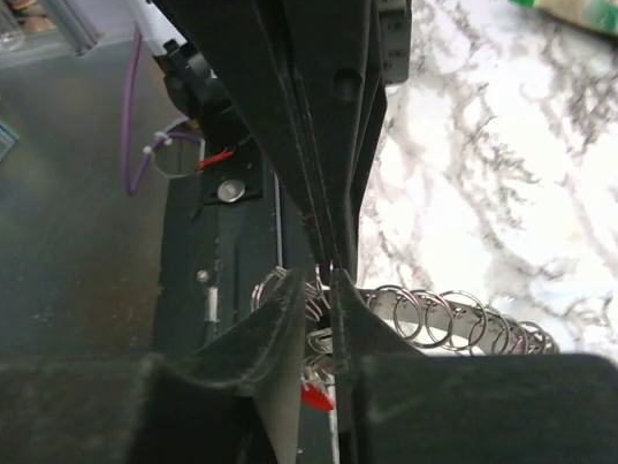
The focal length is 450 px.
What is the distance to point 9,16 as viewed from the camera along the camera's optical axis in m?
0.764

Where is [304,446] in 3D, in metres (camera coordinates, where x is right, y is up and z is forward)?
(-0.003, -0.169, 0.361)

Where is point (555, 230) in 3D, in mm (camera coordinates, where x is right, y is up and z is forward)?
(228, 1, 403)

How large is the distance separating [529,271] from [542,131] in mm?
166

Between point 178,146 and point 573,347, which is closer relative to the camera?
point 573,347

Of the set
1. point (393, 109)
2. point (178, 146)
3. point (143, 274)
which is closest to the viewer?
point (143, 274)

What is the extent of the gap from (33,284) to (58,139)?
218 mm

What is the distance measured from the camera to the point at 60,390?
36 mm

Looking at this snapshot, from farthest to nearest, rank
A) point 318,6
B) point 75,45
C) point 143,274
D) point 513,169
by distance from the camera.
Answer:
point 75,45, point 143,274, point 513,169, point 318,6

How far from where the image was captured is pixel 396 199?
1.499 ft

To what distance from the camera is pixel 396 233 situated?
0.437 metres

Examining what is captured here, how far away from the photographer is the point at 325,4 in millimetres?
103

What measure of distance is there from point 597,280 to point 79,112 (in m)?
0.658

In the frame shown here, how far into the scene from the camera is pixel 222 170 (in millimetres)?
518

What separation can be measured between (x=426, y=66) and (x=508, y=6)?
0.152 meters

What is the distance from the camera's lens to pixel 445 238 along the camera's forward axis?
42.3cm

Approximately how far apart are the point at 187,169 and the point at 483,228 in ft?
1.110

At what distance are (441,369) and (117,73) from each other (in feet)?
2.409

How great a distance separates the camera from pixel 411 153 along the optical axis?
0.482 metres

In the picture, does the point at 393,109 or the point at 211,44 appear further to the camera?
the point at 393,109

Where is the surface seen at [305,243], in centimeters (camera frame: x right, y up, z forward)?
(-0.3, -1.1, 45.6)

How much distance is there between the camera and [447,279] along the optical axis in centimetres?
40.3
